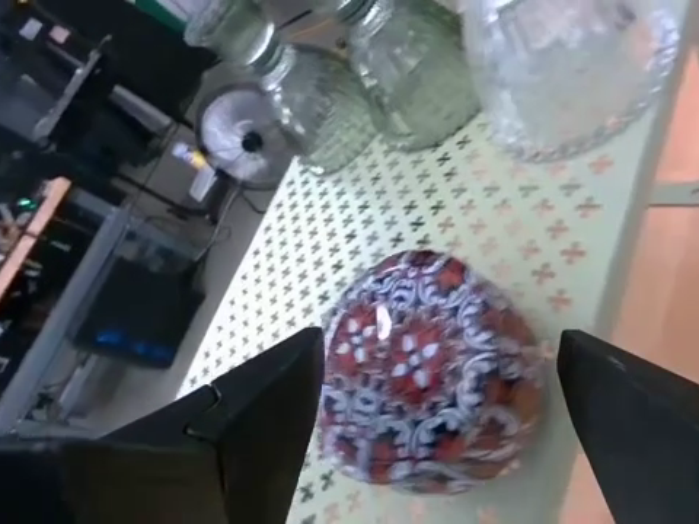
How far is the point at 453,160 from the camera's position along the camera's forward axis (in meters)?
0.201

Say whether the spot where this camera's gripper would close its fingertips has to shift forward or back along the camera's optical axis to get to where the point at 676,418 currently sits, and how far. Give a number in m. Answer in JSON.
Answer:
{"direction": "back", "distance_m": 0.045}

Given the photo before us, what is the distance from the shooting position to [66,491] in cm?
3.8

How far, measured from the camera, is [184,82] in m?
3.627

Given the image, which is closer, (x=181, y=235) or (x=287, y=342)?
(x=287, y=342)

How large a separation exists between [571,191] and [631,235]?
0.081ft

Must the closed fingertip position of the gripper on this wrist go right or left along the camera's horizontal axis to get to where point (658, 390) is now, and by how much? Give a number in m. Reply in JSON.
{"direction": "right", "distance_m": 0.028}

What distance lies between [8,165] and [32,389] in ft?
4.307

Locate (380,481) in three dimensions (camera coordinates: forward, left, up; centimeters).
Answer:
(11.2, -0.8, -5.3)

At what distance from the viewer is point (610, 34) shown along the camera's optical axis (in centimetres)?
14.4

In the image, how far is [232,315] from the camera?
276 mm

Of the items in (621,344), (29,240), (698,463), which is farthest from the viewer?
(29,240)

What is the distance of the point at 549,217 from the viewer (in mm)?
152

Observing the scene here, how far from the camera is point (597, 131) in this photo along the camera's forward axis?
151mm

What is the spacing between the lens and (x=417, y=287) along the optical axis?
0.122 m

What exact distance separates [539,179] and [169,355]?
2.915m

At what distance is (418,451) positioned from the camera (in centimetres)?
10.5

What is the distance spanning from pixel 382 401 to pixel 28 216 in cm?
336.6

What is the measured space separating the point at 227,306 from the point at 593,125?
0.215 metres

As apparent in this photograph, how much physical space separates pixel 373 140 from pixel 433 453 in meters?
0.188

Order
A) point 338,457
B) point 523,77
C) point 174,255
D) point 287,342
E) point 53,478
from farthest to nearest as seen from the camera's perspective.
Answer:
point 174,255 → point 523,77 → point 338,457 → point 287,342 → point 53,478

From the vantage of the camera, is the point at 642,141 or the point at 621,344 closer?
the point at 642,141

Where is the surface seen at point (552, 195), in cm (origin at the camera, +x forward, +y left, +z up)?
(15.5, -6.9, 2.3)

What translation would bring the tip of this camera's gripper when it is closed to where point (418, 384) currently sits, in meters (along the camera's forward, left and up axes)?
(0.002, 0.005, -0.009)

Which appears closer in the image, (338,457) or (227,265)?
(338,457)

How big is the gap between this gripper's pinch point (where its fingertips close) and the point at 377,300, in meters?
0.026

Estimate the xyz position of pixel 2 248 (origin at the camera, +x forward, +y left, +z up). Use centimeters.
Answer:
(294.9, 202.0, 7.9)
